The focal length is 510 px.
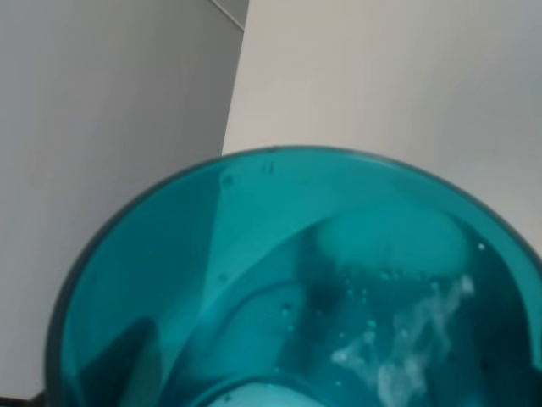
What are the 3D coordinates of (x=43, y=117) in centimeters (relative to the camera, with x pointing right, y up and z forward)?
(-18.2, 6.7, 41.8)

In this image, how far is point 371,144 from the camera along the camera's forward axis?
297mm

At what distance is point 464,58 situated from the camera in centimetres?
27.9

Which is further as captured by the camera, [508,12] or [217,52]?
[217,52]

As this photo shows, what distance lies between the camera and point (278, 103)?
0.36 m

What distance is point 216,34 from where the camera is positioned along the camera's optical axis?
55.1cm

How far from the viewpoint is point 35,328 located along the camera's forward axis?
400 mm

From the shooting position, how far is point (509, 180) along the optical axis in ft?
0.78

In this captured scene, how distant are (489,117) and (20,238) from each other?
339 millimetres

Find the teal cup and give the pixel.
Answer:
(305,289)

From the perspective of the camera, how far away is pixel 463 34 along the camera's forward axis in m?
0.28

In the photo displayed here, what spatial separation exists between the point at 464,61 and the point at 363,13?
0.09 m

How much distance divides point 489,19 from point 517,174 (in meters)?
0.10

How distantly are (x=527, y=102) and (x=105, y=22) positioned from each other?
353mm

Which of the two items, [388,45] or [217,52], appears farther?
[217,52]

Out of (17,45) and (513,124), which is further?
(17,45)

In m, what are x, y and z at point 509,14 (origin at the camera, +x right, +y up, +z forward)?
(0.125, 0.097, 0.271)

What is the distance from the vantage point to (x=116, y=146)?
462 mm
